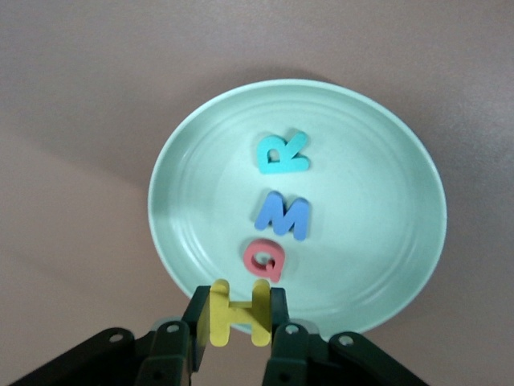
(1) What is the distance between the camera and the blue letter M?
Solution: 22.3 cm
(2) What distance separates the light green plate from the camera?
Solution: 21.5 cm
